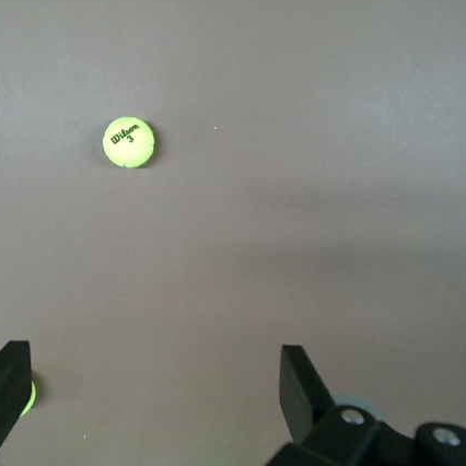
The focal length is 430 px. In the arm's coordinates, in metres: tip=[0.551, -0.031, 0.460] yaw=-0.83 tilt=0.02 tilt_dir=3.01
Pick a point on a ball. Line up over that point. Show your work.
Ball: pixel (129, 140)
Going straight down, the gripper lands at: (182, 217)
Gap right in the picture ≈ -0.066 m
Gap up in the picture ≈ 0.110 m
Picture right, in the arm's axes = (cos(yaw), sin(yaw)) = (cos(-0.83), sin(-0.83)) = (0.675, -0.738)
Picture up, in the arm's axes = (-sin(yaw), cos(yaw)) = (0.738, 0.675)
Move = gap right * picture right + gap up * picture up = -0.066 * (0.675, -0.738) + 0.110 * (0.738, 0.675) = (0.037, 0.123) m
New position = tip + move = (0.551, -0.031) + (0.037, 0.123) = (0.588, 0.092) m
Distance to move = sqrt(0.037^2 + 0.123^2) = 0.128 m
Lined up already (within 0.02 m)? 0.128 >= 0.02, so no
